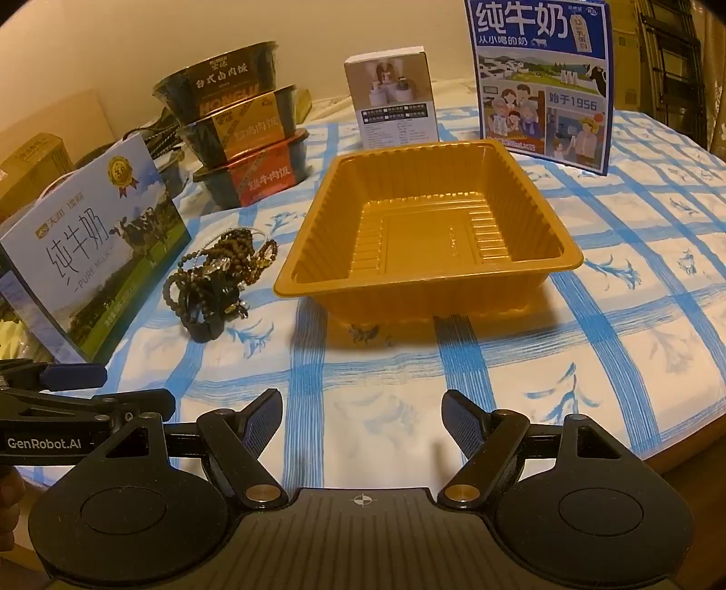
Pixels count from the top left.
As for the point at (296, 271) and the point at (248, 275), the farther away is the point at (248, 275).
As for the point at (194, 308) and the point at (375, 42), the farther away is the point at (375, 42).
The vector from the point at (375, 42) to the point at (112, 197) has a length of 115 centimetres.
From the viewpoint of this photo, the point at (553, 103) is 38 centimetres away.
